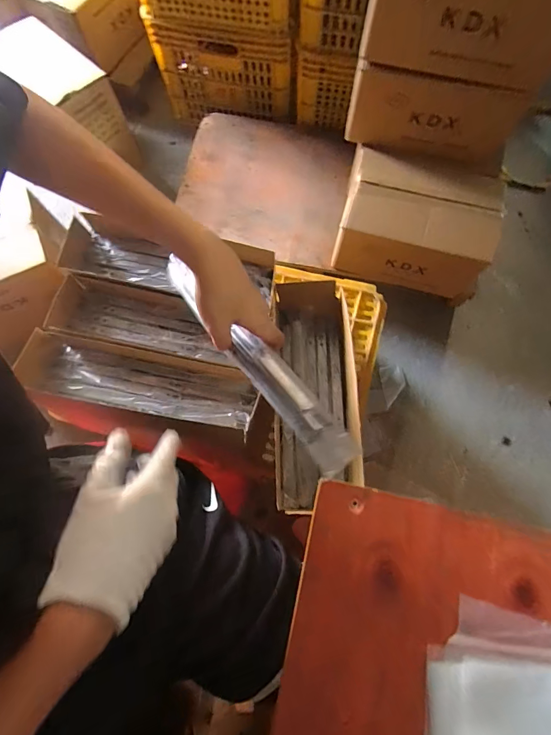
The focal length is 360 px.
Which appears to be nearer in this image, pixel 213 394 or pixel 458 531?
pixel 458 531

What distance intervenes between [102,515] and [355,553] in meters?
0.193

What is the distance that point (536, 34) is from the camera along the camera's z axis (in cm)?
53.0

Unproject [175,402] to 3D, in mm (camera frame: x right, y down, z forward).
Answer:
(-144, 50, 514)

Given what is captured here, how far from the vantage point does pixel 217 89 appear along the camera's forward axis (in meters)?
1.057

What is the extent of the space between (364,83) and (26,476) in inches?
32.24

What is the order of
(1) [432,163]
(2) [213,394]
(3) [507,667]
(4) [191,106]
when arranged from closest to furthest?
(3) [507,667], (2) [213,394], (1) [432,163], (4) [191,106]

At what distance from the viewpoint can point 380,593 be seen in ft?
0.858

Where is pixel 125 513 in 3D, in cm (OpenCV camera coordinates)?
(-11.4, 11.0, 27.0)

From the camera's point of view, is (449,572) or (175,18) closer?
(449,572)

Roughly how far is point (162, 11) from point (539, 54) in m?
0.874

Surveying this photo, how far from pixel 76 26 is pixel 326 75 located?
30.72 inches

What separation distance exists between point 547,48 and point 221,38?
0.762 meters

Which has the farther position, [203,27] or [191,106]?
[191,106]

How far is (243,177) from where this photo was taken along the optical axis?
1.017 metres

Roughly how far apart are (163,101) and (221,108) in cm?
21.8

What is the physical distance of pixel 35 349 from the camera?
1.701 feet

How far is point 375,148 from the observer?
80.8 cm

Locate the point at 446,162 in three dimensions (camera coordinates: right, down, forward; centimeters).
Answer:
(38.2, -45.7, 79.5)

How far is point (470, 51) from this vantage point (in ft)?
1.875

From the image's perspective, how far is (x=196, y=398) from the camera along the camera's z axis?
53.0 centimetres

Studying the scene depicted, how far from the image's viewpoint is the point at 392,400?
3.110 ft

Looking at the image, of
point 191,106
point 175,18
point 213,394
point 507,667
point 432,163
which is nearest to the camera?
point 507,667
